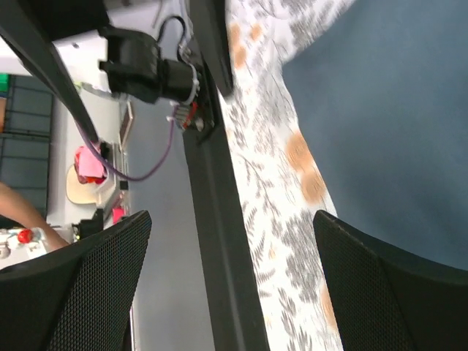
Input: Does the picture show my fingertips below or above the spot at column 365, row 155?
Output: Below.
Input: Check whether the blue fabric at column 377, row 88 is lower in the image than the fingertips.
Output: No.
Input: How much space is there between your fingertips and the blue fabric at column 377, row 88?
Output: About 0.153 meters.
